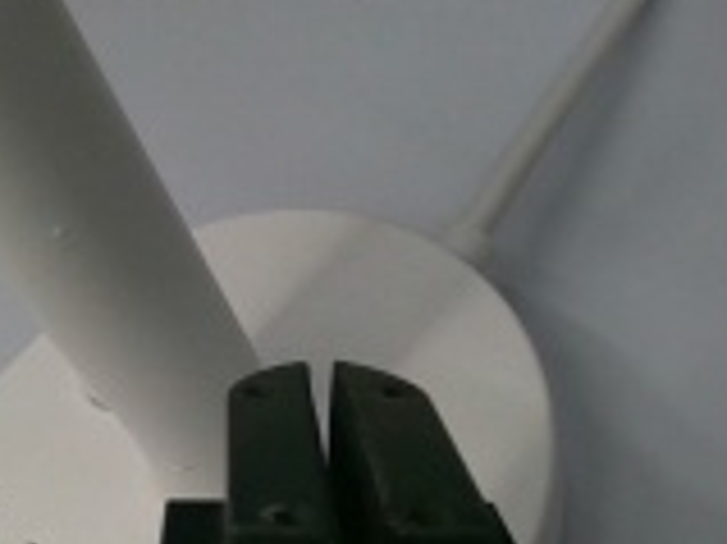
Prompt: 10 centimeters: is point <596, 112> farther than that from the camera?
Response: Yes.

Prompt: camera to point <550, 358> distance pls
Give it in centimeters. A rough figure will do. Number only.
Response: 19

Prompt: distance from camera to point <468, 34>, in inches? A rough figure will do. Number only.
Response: 10

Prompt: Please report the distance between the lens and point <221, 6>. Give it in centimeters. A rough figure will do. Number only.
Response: 27

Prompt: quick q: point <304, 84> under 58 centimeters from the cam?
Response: Yes.

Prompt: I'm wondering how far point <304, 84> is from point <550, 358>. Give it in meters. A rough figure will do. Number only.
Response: 0.10

